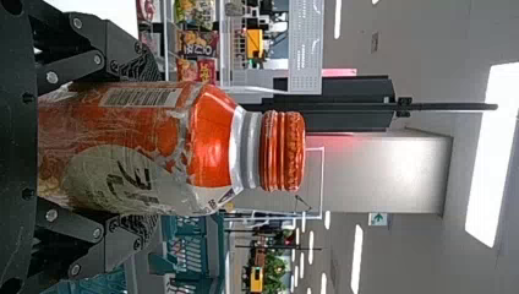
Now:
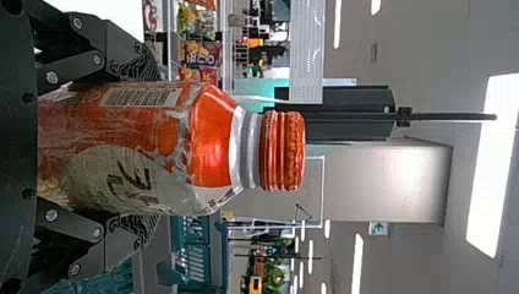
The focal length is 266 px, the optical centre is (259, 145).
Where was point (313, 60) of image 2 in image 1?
[313, 51]
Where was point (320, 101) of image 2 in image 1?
[319, 91]
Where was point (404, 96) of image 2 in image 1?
[403, 85]
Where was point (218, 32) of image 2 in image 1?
[215, 22]
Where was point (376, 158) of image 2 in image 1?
[376, 149]
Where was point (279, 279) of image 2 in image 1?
[280, 270]
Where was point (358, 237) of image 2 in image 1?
[357, 227]
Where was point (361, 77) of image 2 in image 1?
[361, 67]
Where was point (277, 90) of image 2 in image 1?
[276, 80]
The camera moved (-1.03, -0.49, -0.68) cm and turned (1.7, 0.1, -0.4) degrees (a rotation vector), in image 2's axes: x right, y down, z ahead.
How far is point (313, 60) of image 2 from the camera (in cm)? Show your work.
Match in image 1: (313, 51)
Lens distortion: small
Corrected for the turn = (313, 51) rotated by (-1.7, -0.1, 0.4) degrees = (313, 60)
Shift in x = 313 - 313 = 0 px, too small to triangulate
Estimated depth ≈ 153.2 cm
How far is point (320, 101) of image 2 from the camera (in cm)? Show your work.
Match in image 1: (319, 91)
Lens distortion: small
Corrected for the turn = (319, 91) rotated by (-1.7, -0.1, 0.4) degrees = (319, 100)
Shift in x = 319 - 320 = -1 px, too small to triangulate
Estimated depth ≈ 155.4 cm
